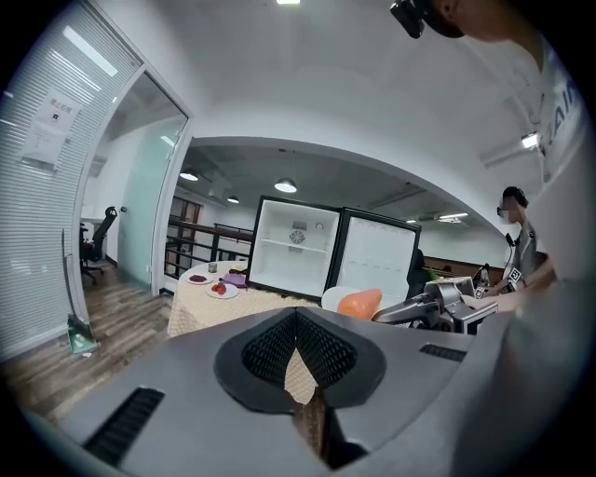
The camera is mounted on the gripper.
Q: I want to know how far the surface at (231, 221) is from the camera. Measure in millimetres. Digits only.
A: 4766
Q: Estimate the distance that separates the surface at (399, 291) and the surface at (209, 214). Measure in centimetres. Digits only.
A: 576.0
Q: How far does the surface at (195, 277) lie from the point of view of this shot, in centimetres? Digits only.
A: 58.0
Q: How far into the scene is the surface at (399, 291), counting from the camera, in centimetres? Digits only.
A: 52.3
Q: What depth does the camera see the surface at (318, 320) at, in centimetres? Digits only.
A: 8.3
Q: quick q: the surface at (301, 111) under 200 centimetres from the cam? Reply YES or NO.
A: YES.
